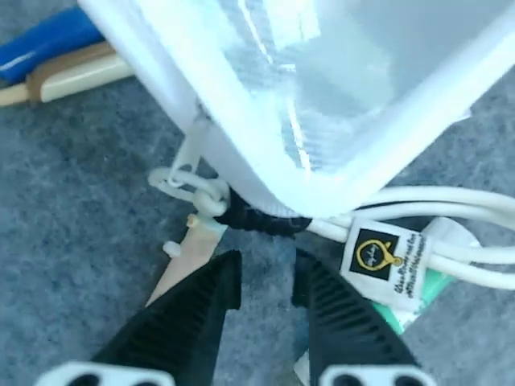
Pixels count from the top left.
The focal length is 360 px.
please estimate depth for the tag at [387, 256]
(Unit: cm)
12.7
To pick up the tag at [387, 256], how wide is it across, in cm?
2.7
